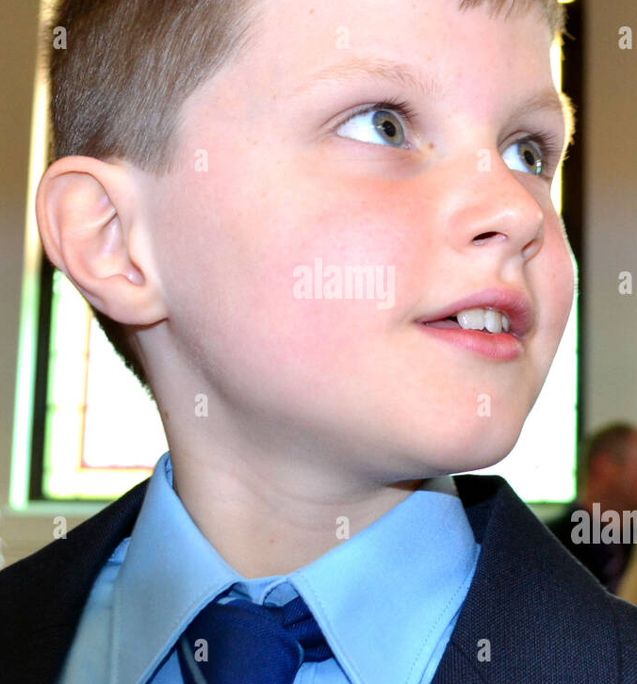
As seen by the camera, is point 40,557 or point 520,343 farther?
point 40,557

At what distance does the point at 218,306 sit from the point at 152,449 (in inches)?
263

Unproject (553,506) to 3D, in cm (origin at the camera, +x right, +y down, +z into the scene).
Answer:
(115, 80, 681)

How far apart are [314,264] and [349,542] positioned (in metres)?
0.23

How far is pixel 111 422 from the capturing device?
7.66 meters

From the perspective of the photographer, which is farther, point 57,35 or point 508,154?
point 57,35

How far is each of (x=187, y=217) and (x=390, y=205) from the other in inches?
7.6

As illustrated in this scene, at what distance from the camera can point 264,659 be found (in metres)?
1.01

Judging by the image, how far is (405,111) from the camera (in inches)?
38.5

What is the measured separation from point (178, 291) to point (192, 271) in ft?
0.10

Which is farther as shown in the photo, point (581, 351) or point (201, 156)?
point (581, 351)

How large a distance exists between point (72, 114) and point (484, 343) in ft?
1.68

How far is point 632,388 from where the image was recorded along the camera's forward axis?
705 centimetres

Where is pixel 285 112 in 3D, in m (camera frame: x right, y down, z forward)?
(-0.02, -0.17, 1.01)

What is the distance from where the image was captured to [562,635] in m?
1.04

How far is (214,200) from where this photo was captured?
1044 mm

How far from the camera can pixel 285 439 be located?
3.46 feet

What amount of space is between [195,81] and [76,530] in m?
0.42

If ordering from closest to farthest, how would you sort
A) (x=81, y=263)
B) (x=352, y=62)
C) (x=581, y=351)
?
(x=352, y=62) → (x=81, y=263) → (x=581, y=351)

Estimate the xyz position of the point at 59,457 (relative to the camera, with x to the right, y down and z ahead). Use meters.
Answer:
(-1.41, 0.63, 7.66)

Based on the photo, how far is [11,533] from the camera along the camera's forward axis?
7.29m

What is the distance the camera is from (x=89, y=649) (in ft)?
3.79

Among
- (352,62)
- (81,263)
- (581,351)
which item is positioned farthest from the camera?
(581,351)
